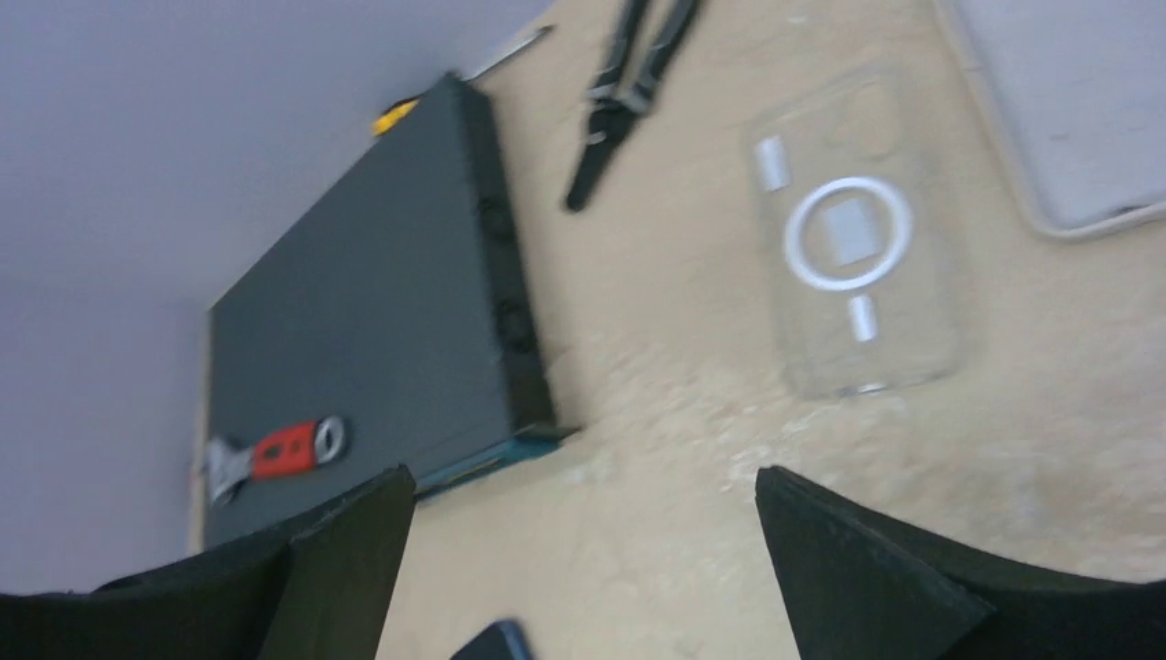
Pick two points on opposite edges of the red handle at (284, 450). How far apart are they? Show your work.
True size: about 3.7 cm
Edge pixels: (281, 430), (288, 475)
Size in pixels = sqrt((288 - 281)^2 + (475 - 430)^2) = 46 px
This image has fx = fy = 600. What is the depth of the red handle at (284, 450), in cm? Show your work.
Distance from the camera = focal length * true size / size in pixels = 600 * 3.7 / 46 = 48.3 cm
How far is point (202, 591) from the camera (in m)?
0.066
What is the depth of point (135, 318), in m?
0.765
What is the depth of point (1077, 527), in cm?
21.2
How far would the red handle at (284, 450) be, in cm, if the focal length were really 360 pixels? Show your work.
Distance from the camera = focal length * true size / size in pixels = 360 * 3.7 / 46 = 29.0 cm
